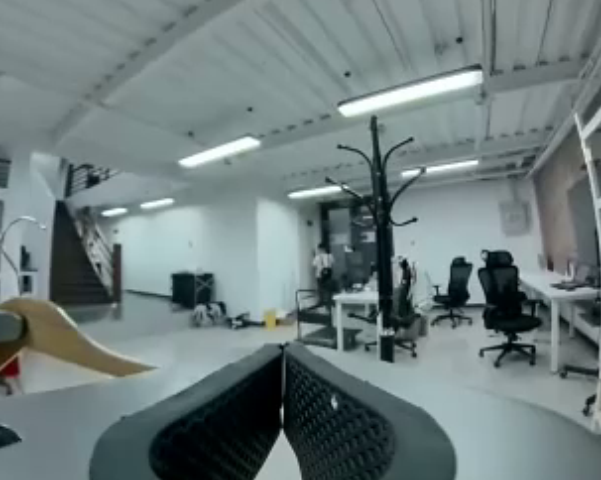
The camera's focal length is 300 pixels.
**Taking depth into account, what's the distance between point (425,30) and point (108,58)? In cm, please. Answer in a sentence.**
The Euclidean distance from point (425,30) to point (108,58) measures 261 centimetres.

**Which is nearer to us in this shot, point (425,30) or point (223,223)? Answer in a sentence.**
Between point (223,223) and point (425,30), the nearer to the camera turns out to be point (425,30).

**How far does the camera sit from point (185,84)? In cm, please. Answer in a sentence.**
In this image, the depth of point (185,84) is roughly 248 centimetres.

**From the camera, how far is point (32,98)? In cm, please. Answer in a sentence.**
From the viewpoint of this photo, point (32,98) is 227 centimetres away.

**Range to point (280,266)? In cm, please. Answer in a sentence.**
From the lens, point (280,266) is about 558 centimetres away.

**Between point (346,84) and point (108,58), what's closest to the camera? Answer in a sentence.**
Comparing point (346,84) and point (108,58), the smaller distance from the camera belongs to point (108,58).

**Any idea how far point (185,84) is from point (223,223)? In cm, please. Answer in a sentence.**
The distance of point (185,84) from point (223,223) is about 322 centimetres.

**Length of the straight line joining point (346,84) and point (32,98)? In cm, please. Answer in a sentence.**
distance from point (346,84) to point (32,98) is roughly 335 centimetres

